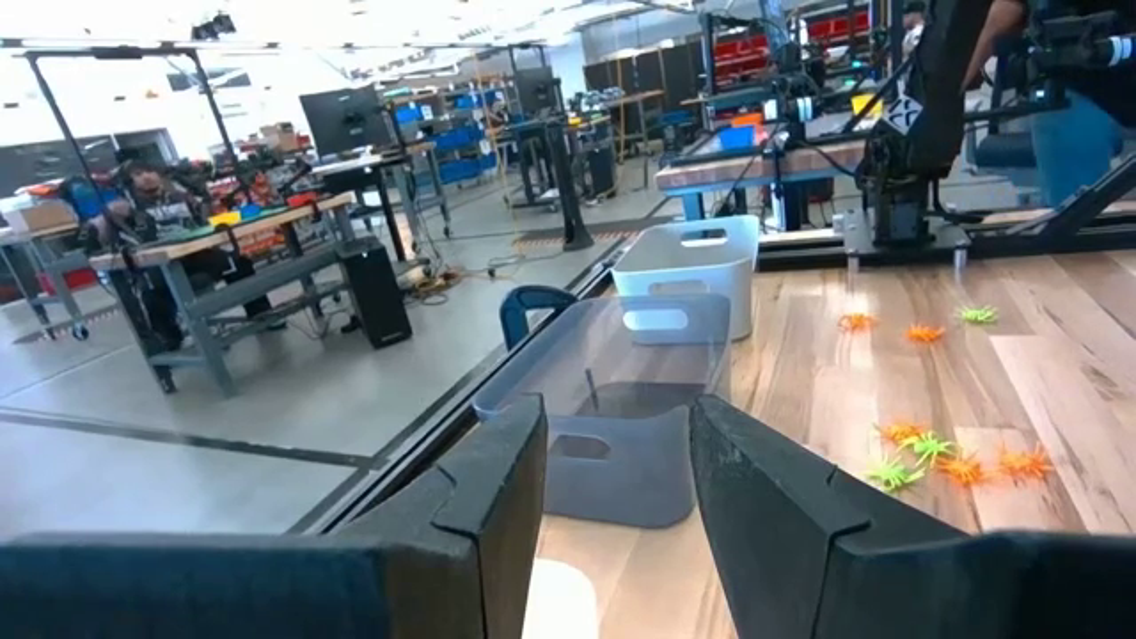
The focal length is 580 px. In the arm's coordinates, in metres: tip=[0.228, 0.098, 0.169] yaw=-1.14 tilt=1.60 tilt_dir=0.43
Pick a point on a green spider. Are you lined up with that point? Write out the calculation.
Green spider: pixel (884, 473)
Where the gripper would land if it went straight down: below the image
Error right in the image ≈ 0.146 m
Error up in the image ≈ 0.208 m
Image right, in the arm's axes = (cos(yaw), sin(yaw)) = (cos(-1.14), sin(-1.14)) = (0.418, -0.909)
Image up, in the arm's axes = (-sin(yaw), cos(yaw)) = (0.909, 0.418)
Move = error right · image right + error up · image up = 0.146 · (0.418, -0.909) + 0.208 · (0.909, 0.418) = (0.250, -0.046) m
Target = tip + move = (0.228, 0.098) + (0.250, -0.046) = (0.478, 0.052) m
Length of the move = √(0.250² + (-0.046)²) = 0.254 m
Lined up (within 0.02 m)? 0.254 ≥ 0.02, so no
